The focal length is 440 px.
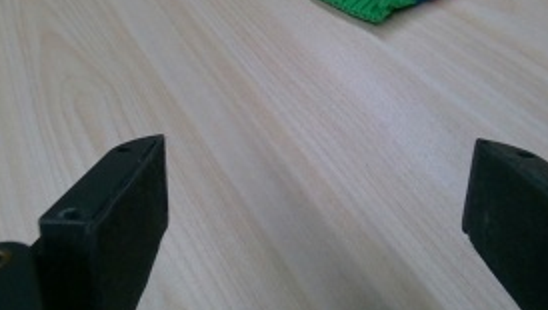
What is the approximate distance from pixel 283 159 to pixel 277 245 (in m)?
0.032

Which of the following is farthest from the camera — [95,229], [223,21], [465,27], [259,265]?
[223,21]

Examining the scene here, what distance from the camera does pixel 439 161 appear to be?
0.495ft

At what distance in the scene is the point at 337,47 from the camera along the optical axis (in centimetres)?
18.1

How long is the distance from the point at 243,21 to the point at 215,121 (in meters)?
0.054

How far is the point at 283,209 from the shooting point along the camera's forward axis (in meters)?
0.155

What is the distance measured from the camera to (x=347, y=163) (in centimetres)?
15.7

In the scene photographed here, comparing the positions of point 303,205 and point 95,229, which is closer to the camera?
point 95,229

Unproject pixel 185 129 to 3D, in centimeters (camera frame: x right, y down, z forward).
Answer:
(-3.7, -1.1, 17.8)

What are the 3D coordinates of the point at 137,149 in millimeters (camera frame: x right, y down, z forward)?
(-28, -1, 89)

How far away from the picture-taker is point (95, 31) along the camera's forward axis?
0.709 feet

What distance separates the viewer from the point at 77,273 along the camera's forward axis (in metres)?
0.065

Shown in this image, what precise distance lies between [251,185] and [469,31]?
0.106 metres

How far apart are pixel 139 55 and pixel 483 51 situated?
0.149 meters

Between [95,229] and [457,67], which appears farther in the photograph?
[457,67]

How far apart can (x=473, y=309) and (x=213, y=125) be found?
4.38 inches

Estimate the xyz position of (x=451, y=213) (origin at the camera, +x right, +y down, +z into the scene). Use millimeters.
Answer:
(58, 19, 143)

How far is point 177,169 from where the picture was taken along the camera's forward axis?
0.171 metres

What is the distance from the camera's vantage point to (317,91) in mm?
173

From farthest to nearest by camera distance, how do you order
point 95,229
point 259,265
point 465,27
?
point 465,27, point 259,265, point 95,229

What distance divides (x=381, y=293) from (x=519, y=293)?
2.31 inches

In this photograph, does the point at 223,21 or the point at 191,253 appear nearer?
the point at 191,253

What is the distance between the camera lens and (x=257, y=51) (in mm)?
189
